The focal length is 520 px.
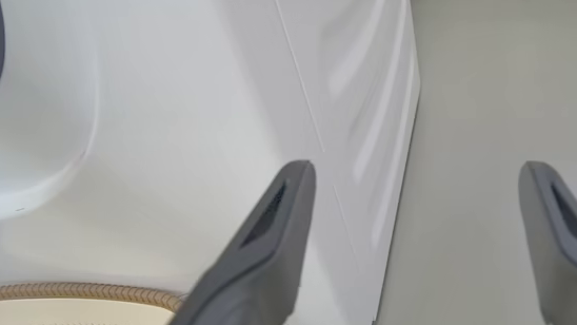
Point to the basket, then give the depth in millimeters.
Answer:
(33, 291), 504 millimeters

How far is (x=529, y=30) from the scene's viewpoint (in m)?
0.844

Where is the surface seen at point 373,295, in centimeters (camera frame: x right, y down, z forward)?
(8.3, 13.2, 51.5)

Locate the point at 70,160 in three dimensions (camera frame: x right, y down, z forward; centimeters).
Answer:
(-14.5, -0.2, 38.7)

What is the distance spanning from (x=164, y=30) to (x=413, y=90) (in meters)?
0.516

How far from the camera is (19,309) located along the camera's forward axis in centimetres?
52.8

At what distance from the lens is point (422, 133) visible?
0.727 meters

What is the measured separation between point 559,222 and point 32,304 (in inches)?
20.70

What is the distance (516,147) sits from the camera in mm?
658

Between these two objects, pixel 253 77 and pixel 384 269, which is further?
pixel 384 269

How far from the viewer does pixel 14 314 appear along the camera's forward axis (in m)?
0.532

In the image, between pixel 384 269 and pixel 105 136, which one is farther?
pixel 384 269

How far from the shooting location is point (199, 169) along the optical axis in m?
0.338

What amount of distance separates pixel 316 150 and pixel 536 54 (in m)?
0.601

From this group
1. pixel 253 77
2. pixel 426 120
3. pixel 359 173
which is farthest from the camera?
pixel 426 120

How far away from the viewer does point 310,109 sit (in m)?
0.350

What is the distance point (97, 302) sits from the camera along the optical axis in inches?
19.50

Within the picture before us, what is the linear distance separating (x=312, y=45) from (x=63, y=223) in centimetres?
23.4
